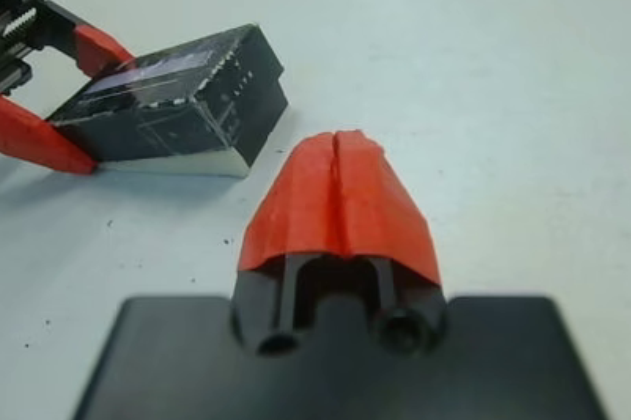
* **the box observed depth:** 0.18 m
